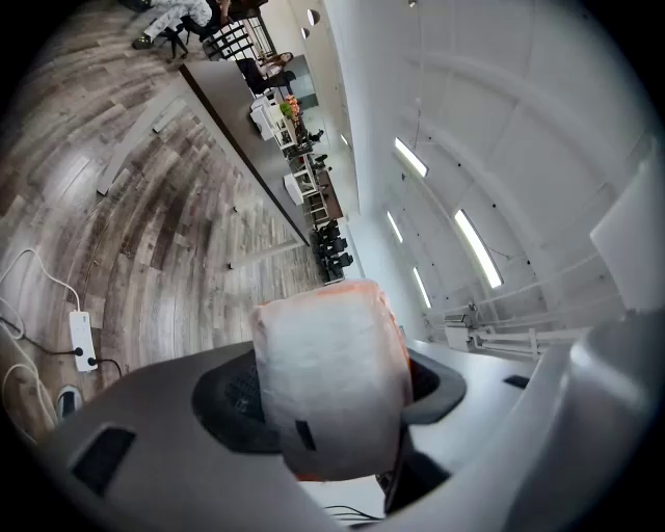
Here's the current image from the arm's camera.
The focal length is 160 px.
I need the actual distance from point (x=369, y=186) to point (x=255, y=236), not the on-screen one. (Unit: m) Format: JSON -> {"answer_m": 4.928}
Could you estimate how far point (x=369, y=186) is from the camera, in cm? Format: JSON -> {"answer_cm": 537.5}
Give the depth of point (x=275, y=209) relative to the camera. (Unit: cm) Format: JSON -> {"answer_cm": 80.7}
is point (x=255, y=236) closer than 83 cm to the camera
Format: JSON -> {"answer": false}
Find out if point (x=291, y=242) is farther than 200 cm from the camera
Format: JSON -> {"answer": false}
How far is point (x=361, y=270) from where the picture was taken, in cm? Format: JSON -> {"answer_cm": 558.1}
